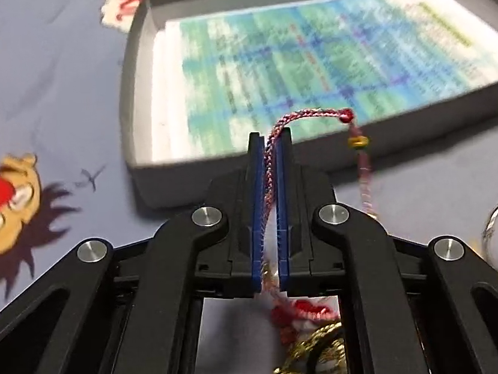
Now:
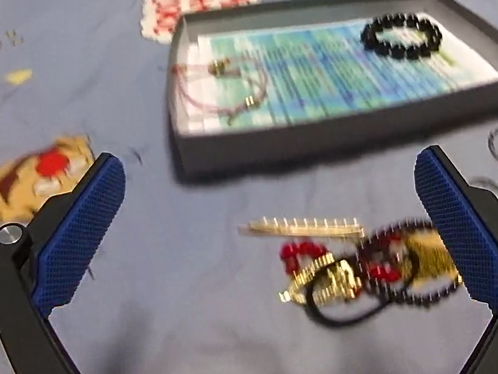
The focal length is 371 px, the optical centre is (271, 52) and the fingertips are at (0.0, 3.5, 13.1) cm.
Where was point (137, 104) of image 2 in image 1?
[93, 110]
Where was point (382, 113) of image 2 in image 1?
[394, 117]
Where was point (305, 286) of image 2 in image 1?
[305, 360]
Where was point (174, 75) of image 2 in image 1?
[133, 73]
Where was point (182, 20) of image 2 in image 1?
[146, 4]
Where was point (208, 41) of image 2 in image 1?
[177, 26]
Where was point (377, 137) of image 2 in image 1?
[388, 146]
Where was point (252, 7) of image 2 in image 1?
out of view
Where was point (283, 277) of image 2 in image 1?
[276, 348]
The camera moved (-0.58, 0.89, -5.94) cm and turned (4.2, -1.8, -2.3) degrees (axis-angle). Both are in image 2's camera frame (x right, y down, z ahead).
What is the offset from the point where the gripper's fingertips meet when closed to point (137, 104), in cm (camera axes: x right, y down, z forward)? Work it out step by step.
Match in image 1: (93, 110)
Lens distortion: too large to triangulate
Depth by eye: about 28.9 cm
Right of the camera: about -11.0 cm
Down from the camera: about 4.2 cm
Offset = (right, down, depth) - fingertips = (-11.0, 4.2, 28.9) - (0.0, 3.5, 13.1) = (-11.0, 0.7, 15.8) cm
Would closing now pinch that exact spot? no
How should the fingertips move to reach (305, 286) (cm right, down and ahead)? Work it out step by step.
Match in image 1: (305, 360)
Lens distortion: too large to triangulate
Depth by eye: about 15.2 cm
Right of the camera: about 1.6 cm
Down from the camera: about 11.2 cm
Offset = (right, down, depth) - fingertips = (1.6, 11.2, 15.2) - (0.0, 3.5, 13.1) = (1.6, 7.7, 2.1) cm
Would closing now pinch that exact spot? no
